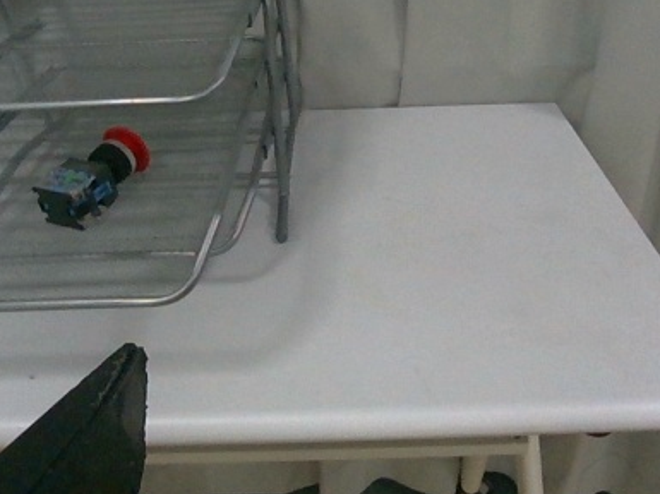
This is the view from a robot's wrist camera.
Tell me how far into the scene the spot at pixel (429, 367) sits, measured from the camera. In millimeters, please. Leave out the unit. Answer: 467
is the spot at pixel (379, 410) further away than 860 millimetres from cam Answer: no
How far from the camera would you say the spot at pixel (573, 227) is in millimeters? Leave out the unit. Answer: 594
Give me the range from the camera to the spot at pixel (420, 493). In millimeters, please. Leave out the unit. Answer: 1161
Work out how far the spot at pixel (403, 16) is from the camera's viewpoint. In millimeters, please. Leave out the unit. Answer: 731
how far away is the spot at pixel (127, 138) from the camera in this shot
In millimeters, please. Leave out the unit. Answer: 486
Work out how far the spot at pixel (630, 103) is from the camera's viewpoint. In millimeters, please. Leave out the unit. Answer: 709
